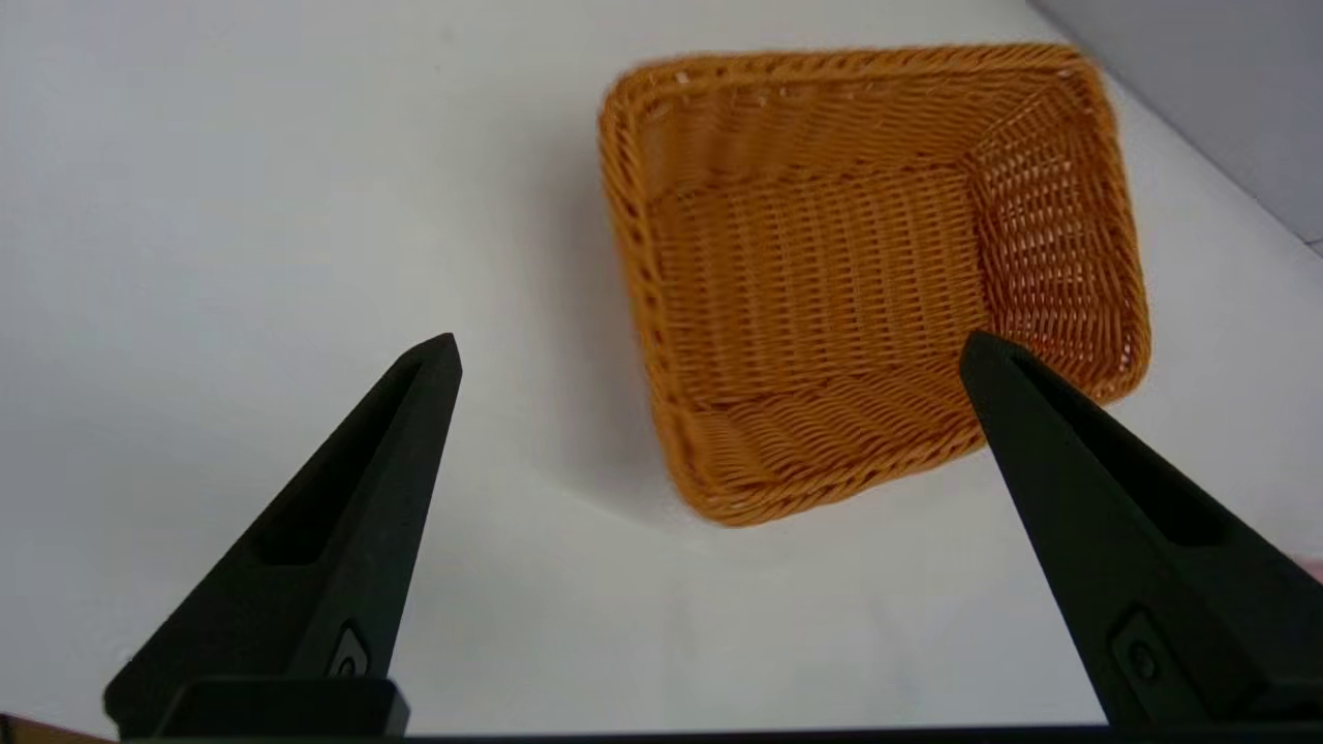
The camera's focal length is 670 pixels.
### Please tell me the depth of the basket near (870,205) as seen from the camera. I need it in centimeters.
It's 39.2 cm away.

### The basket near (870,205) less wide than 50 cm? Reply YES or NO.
YES.

